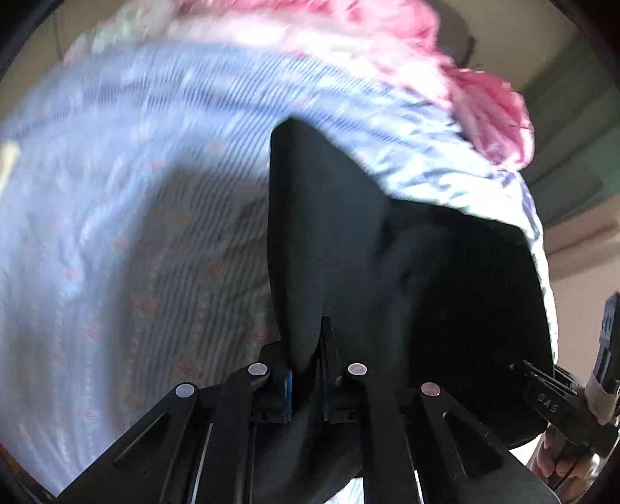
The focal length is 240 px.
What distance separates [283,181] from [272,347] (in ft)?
0.258

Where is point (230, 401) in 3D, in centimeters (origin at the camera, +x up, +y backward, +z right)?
(-4.2, -6.0, -2.3)

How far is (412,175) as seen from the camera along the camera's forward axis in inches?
11.37

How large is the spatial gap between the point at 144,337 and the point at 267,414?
0.467 ft

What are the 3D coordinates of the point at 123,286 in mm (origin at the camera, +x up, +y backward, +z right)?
(-19, -154, -154)

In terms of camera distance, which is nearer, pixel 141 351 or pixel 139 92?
pixel 141 351

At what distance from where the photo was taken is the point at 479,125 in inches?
14.29

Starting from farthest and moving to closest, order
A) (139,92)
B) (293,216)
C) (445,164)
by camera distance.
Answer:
(445,164), (139,92), (293,216)

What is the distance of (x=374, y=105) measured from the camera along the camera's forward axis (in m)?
0.274

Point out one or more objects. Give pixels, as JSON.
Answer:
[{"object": "black pants", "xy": [387, 271]}]

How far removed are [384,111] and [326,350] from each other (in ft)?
1.082

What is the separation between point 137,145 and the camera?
0.625 ft

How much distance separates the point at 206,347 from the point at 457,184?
411 mm

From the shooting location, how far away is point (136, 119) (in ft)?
0.642

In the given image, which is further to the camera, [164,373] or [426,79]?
[426,79]

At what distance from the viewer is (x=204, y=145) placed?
8.28 inches

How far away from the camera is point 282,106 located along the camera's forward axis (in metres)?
0.250

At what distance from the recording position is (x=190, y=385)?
0.220 feet
